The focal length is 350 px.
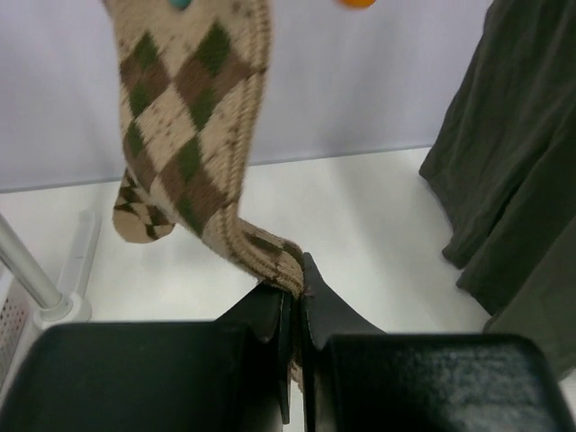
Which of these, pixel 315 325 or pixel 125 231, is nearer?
pixel 315 325

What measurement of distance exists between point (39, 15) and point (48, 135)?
0.196 meters

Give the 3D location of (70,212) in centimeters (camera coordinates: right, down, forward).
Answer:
(-37.8, -0.6, 59.3)

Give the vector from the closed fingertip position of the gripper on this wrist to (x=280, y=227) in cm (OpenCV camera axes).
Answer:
(-2.1, -0.2, 41.9)

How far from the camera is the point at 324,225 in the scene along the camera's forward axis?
572 mm

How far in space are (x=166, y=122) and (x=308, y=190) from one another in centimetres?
54.2

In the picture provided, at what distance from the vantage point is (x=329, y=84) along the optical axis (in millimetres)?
638

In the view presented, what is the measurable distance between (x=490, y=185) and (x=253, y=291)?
440 millimetres

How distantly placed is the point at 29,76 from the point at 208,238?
633 mm

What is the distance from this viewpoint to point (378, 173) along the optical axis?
2.214 feet

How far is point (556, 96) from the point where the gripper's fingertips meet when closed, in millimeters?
350

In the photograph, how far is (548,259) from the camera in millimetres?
312

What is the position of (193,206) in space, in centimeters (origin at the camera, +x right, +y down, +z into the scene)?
(-2.5, -0.3, 8.9)

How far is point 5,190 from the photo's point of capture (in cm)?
64.6

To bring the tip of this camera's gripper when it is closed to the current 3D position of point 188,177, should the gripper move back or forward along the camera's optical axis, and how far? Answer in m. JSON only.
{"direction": "back", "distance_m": 0.059}

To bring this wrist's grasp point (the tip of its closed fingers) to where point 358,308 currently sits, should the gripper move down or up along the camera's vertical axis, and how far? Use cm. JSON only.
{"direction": "down", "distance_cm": 10.1}

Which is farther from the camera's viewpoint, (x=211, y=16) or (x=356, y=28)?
(x=356, y=28)

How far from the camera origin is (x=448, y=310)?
459mm

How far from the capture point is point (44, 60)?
0.527 m

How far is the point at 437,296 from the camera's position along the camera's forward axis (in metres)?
0.474

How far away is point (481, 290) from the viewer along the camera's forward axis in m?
0.456

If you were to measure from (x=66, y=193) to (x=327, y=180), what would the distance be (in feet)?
1.562

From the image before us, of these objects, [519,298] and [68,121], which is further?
[68,121]

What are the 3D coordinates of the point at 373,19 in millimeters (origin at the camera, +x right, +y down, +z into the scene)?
(134, -325, 574)

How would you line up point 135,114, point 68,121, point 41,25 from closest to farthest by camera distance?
point 135,114
point 41,25
point 68,121

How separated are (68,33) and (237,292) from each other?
17.72 inches

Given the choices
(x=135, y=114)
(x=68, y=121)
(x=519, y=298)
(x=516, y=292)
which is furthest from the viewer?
(x=68, y=121)
